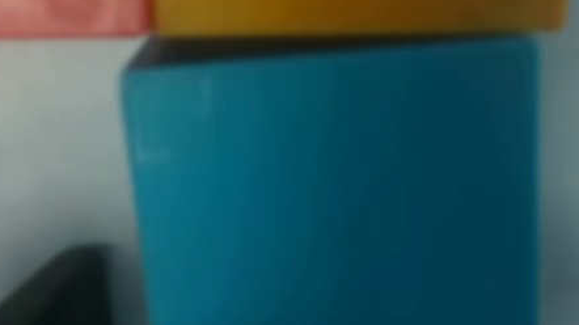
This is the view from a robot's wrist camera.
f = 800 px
Measured from the fingertips, the blue cube at (337, 211) is 32 millimetres away.
